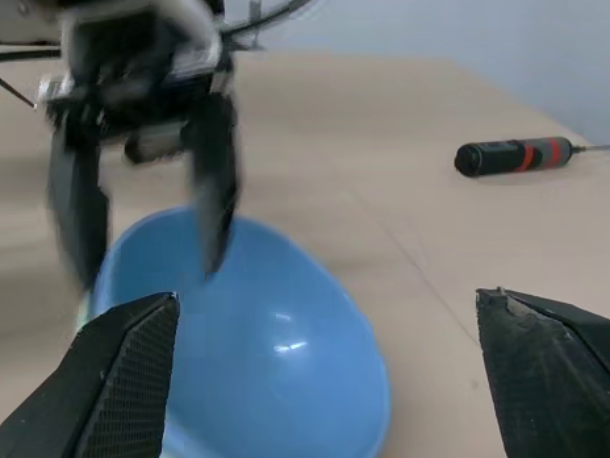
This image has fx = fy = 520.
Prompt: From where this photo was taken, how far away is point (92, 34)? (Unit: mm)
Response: 190 millimeters

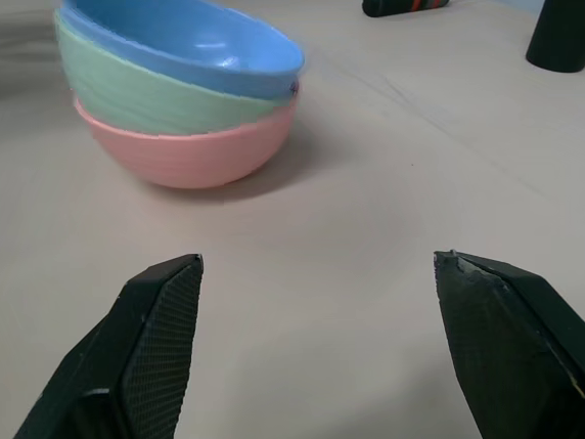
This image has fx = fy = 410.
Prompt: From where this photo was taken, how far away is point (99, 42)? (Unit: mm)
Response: 178 millimeters

